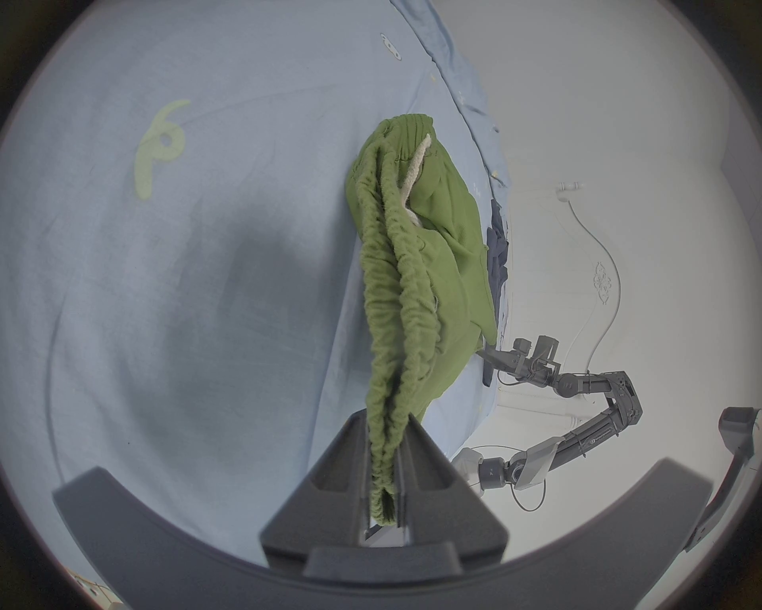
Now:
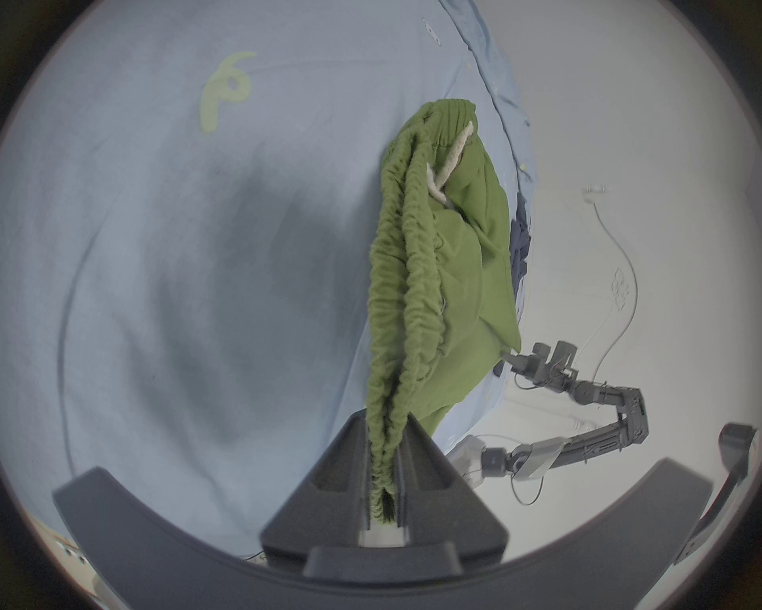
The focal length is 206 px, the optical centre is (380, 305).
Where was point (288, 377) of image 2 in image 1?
[254, 430]
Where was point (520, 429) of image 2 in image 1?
[514, 436]
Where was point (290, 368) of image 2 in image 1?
[255, 422]
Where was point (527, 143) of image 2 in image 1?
[498, 150]
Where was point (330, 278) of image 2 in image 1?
[285, 329]
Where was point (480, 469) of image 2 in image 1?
[478, 482]
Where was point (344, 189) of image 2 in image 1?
[293, 234]
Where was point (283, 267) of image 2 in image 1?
[234, 327]
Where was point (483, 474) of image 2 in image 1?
[483, 486]
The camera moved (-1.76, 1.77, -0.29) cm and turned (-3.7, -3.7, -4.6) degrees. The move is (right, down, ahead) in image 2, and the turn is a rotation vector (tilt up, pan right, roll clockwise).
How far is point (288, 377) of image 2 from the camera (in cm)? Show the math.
Same point in image 1: (254, 430)
Lens distortion: too large to triangulate
Depth by eye ≈ 9.9 cm
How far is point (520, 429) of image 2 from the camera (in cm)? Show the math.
Same point in image 1: (514, 436)
Lens distortion: too large to triangulate
Depth by eye ≈ 79.0 cm
